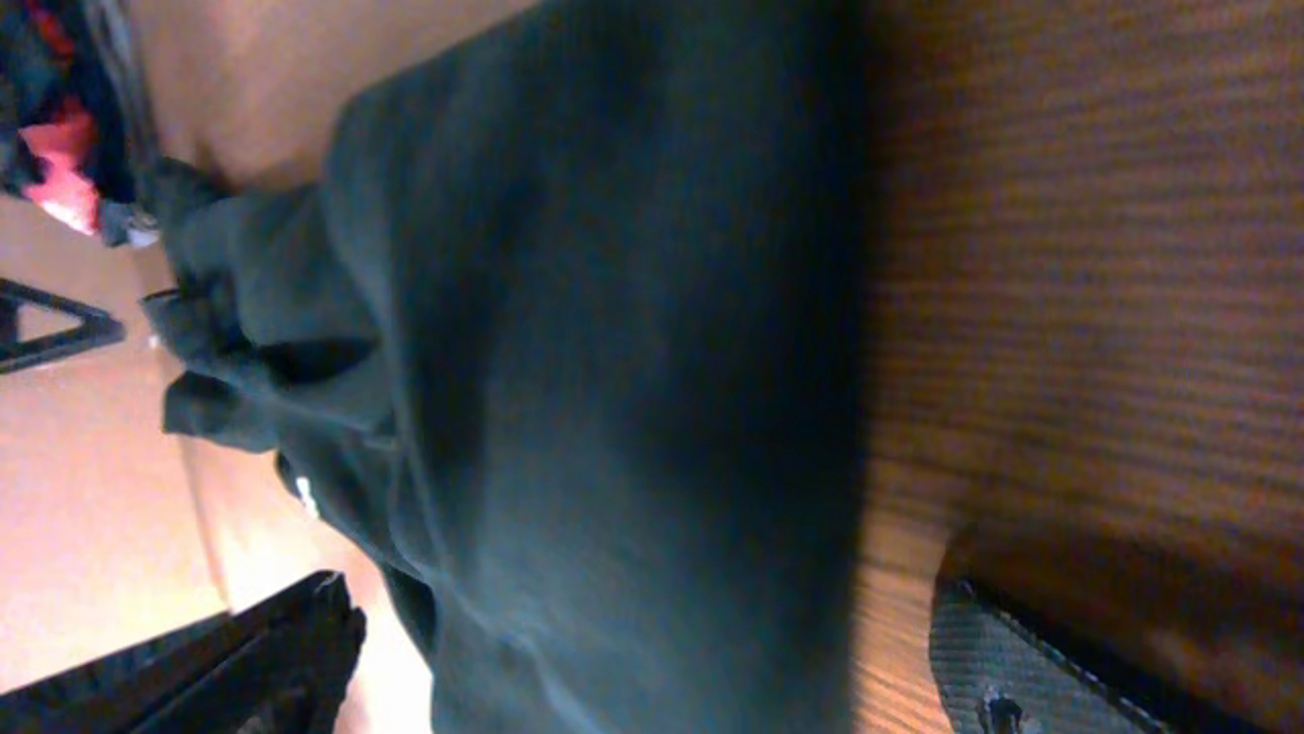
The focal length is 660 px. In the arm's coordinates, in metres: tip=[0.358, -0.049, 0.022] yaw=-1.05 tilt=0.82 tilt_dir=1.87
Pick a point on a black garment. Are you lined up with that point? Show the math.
Black garment: at (518, 327)
Where the gripper would land if lowered straight down: (722, 563)
Error right in the picture ≈ -0.045 m
Error up in the picture ≈ 0.033 m
Picture right, in the arm's axes = (cos(yaw), sin(yaw)) = (cos(-1.05), sin(-1.05)) = (0.498, -0.867)
Picture up, in the arm's axes = (-sin(yaw), cos(yaw)) = (0.867, 0.498)
Move = error right × picture right + error up × picture up = -0.045 × (0.498, -0.867) + 0.033 × (0.867, 0.498) = (0.006, 0.055) m
Goal = tip + move = (0.358, -0.049) + (0.006, 0.055) = (0.364, 0.006) m
Distance to move = √(0.006² + 0.055²) = 0.055 m
Lined up (within 0.02 m)? 0.055 ≥ 0.02, so no
